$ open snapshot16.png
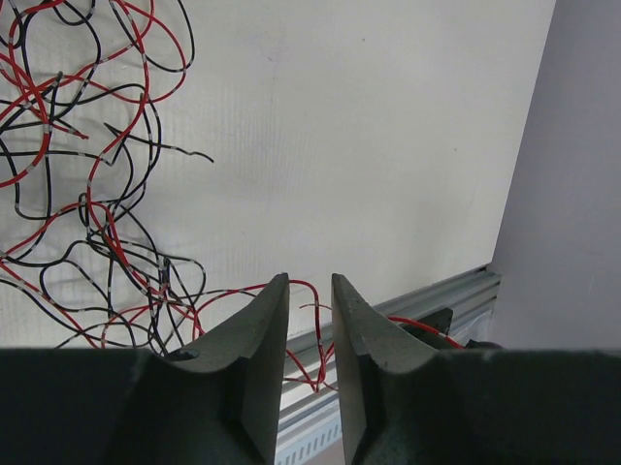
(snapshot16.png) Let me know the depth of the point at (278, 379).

~4.9 inches.

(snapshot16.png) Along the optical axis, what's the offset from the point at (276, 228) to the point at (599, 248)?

~11.9 inches.

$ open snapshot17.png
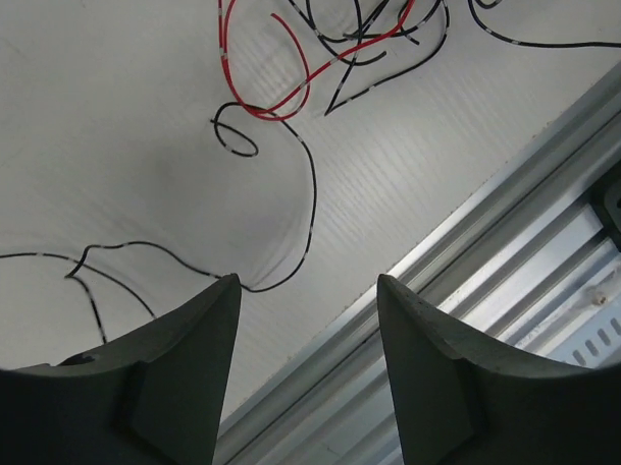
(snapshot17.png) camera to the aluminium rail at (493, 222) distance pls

~8.9 inches.

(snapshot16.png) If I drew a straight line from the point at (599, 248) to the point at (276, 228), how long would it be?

~23.4 inches.

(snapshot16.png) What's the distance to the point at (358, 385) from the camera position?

~3.0 inches.

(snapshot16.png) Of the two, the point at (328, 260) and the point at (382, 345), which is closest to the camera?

The point at (382, 345).

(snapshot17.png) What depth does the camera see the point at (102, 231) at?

~7.6 inches.

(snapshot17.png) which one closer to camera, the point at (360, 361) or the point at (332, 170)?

The point at (332, 170).

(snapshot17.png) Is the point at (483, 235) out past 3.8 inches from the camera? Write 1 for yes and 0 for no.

1

